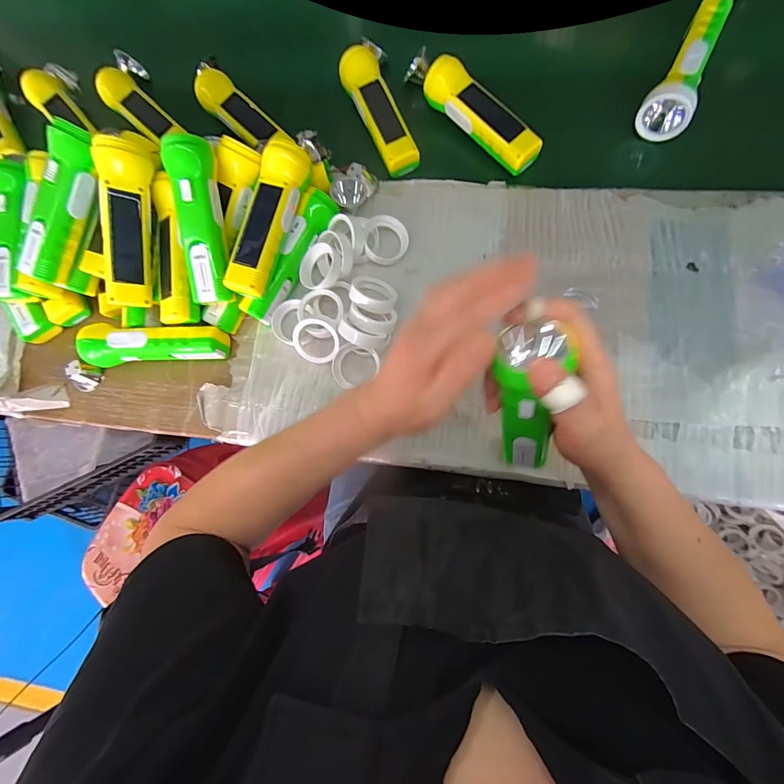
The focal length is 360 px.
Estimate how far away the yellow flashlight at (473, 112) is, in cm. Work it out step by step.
Edge pixels: (416, 55), (530, 165)
Actual size ≈ 18.2 cm
Size in the image = √((530 − 416)² + (165 − 55)²) = 158 px
Depth = focal length × actual size / size in the image = 360 × 18.2 / 158 = 41.5 cm
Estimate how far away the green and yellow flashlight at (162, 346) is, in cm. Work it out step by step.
Edge pixels: (75, 346), (231, 346)
Actual size ≈ 18.2 cm
Size in the image = 231 − 75 = 156 px
Depth = focal length × actual size / size in the image = 360 × 18.2 / 156 = 42.0 cm
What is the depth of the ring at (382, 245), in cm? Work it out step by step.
Edge pixels: (386, 215), (386, 266)
Actual size ≈ 5.9 cm
Size in the image = 266 − 215 = 51 px
Depth = focal length × actual size / size in the image = 360 × 5.9 / 51 = 41.6 cm
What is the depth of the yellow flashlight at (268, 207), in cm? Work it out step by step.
Edge pixels: (291, 140), (244, 297)
Actual size ≈ 17.2 cm
Size in the image = √((291 − 244)² + (297 − 140)²) = 164 px
Depth = focal length × actual size / size in the image = 360 × 17.2 / 164 = 37.8 cm
